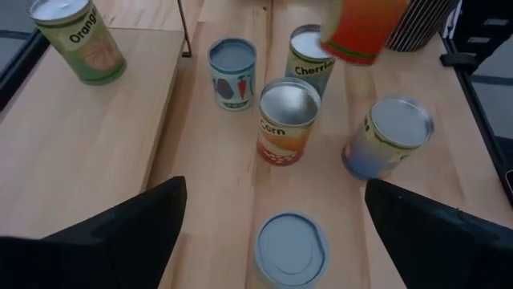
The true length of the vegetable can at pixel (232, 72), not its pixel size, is 4.0 in.
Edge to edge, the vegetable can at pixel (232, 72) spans 2.2 in.
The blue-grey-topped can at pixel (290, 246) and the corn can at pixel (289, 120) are 5.0 in apart.
